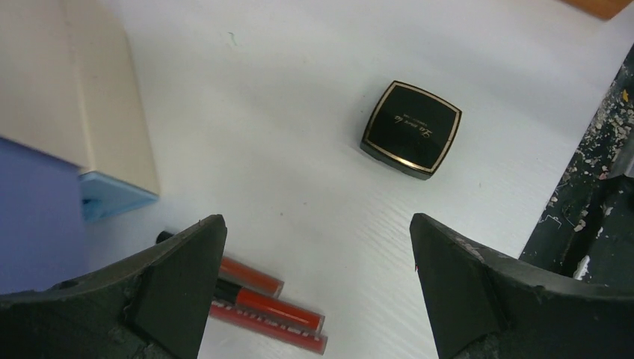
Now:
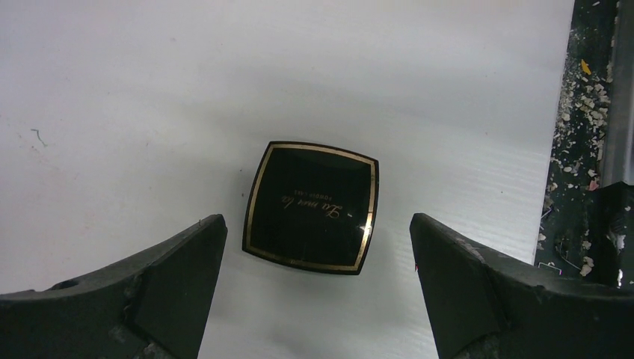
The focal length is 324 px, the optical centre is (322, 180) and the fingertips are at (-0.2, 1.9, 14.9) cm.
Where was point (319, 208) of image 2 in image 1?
[417, 128]
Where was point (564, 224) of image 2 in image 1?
[573, 196]
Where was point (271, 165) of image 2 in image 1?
[392, 95]
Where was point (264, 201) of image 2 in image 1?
[382, 115]
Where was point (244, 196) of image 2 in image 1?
[363, 112]
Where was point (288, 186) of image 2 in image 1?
[400, 110]
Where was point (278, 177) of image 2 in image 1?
[395, 103]
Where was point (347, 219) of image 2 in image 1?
[433, 140]
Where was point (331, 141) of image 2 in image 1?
[434, 91]
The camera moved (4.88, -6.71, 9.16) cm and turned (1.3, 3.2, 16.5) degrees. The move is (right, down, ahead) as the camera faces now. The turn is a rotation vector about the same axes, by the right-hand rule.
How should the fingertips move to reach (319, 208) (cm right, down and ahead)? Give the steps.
In image 1: (417, 128)
Lens distortion: small
Corrected for the turn = (417, 128) rotated by (-1.3, -3.2, -16.5) degrees = (380, 114)
Disparity in y = 114 - 208 = -94 px
Pixels from centre = 114 - 180 = -66 px
Depth = (focal length * move down - pixels from centre * move ahead) / disparity = (324 * (-6.71) - (-66) * 9.16) / (-94) = (-2174.04 - (-604.56)) / (-94) = -1569.48 / (-94) = 16.7 cm
Right of the camera = (x - centre x) * depth / focal length = (319 - 322) * 16.7 / 324 = -0.2 cm
Down from the camera = (y - centre y) * depth / focal length = (208 - 180) * 16.7 / 324 = 1.4 cm
Offset = (right, down, depth) - fingertips = (-0.2, 1.4, 16.7) - (-0.2, 1.9, 14.9) = (0.0, -0.5, 1.8) cm
Is that point where the fingertips would close? maybe
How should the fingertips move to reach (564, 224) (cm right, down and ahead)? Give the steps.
In image 1: (573, 196)
Lens distortion: small
Corrected for the turn = (573, 196) rotated by (-1.3, -3.2, -16.5) degrees = (541, 136)
Disparity in y = 136 - 224 = -88 px
Pixels from centre = 136 - 180 = -44 px
Depth = (focal length * move down - pixels from centre * move ahead) / disparity = (324 * (-6.71) - (-44) * 9.16) / (-88) = (-2174.04 - (-403.04)) / (-88) = -1771 / (-88) = 20.1 cm
Right of the camera: about 15.2 cm
Down from the camera: about 2.7 cm
Offset = (right, down, depth) - fingertips = (15.2, 2.7, 20.1) - (-0.2, 1.9, 14.9) = (15.4, 0.8, 5.2) cm
Is that point where the fingertips would close? no
